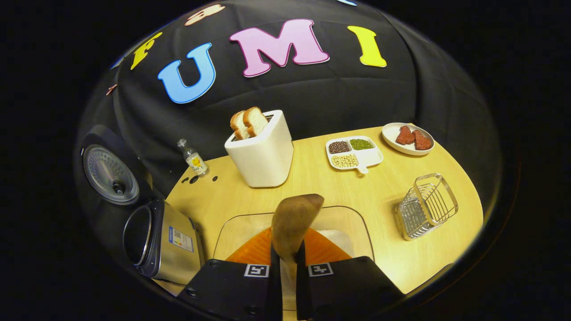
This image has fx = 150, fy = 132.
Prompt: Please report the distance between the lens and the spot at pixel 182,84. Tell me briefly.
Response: Close to 39.6 cm.

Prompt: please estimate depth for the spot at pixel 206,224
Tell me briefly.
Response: 32.7 cm.

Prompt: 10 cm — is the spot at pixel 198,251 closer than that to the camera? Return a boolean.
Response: False

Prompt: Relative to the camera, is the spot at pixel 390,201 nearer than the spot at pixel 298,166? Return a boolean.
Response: True

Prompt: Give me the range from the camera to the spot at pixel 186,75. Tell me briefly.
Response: Looks like 37.8 cm.

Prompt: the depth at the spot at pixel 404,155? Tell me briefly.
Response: It's roughly 33.4 cm from the lens.

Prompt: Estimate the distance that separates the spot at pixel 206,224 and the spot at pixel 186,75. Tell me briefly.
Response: ~66.3 cm

